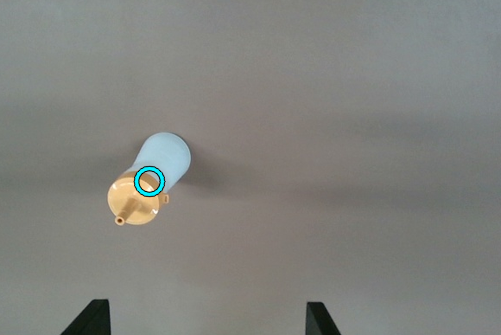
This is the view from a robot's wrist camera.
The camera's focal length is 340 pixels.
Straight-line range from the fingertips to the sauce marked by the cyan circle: 20 cm.
